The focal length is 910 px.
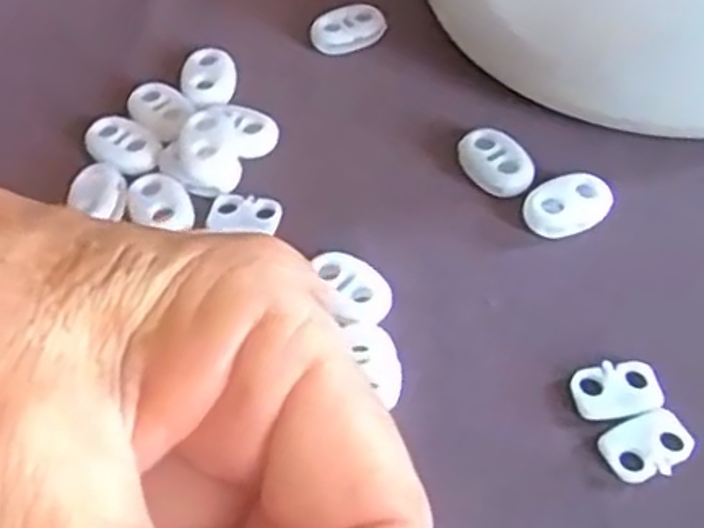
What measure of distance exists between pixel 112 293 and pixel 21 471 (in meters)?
0.030

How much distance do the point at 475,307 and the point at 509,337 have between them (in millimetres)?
11

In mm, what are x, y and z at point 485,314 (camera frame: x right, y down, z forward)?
(31, 12, 213)

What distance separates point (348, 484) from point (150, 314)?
3.8 cm

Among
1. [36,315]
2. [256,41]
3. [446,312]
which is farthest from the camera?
[256,41]

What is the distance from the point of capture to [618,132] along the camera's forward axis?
0.241m

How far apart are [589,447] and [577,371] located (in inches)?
0.70

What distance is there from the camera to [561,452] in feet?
0.626

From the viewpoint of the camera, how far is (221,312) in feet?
0.432

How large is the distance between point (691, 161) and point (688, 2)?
0.053 meters

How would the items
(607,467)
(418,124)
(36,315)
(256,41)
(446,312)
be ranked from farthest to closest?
(256,41) > (418,124) > (446,312) > (607,467) > (36,315)

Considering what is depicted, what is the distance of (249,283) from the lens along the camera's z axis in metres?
0.135

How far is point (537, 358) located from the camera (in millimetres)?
205

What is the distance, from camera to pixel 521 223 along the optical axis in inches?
8.96

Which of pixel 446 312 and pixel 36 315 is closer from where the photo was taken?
pixel 36 315

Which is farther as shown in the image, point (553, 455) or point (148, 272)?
point (553, 455)

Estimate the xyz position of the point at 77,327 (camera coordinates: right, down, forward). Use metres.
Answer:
(-0.039, 0.009, 0.129)

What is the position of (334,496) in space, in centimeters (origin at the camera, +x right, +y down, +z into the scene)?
(-0.3, 3.3, 12.9)

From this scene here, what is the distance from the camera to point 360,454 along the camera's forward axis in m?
0.130

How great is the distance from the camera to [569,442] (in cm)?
19.2

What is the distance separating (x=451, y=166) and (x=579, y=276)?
0.047 m

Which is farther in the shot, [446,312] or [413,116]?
[413,116]

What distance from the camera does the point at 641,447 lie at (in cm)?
18.8
